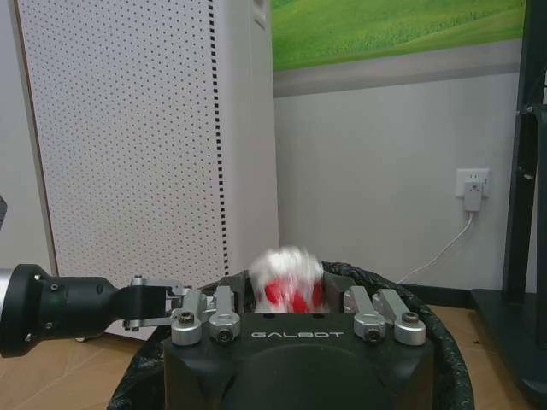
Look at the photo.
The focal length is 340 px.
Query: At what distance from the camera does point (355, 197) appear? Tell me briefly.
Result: That's 110 cm.
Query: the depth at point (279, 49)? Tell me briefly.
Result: 110 cm.
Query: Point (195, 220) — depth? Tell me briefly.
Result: About 71 cm from the camera.
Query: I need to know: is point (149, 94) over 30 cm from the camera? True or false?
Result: True
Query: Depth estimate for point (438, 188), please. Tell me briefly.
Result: Roughly 100 cm from the viewpoint.
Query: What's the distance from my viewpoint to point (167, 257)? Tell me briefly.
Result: Estimated at 76 cm.
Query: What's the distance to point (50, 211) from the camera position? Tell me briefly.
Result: Somewhere near 87 cm.
